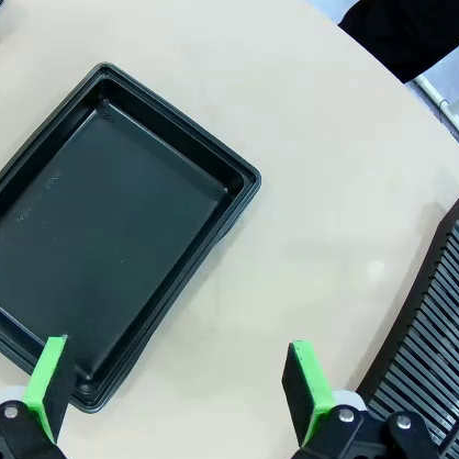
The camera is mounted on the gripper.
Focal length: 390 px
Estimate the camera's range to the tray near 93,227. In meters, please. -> 0.262 m
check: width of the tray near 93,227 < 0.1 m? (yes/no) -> no
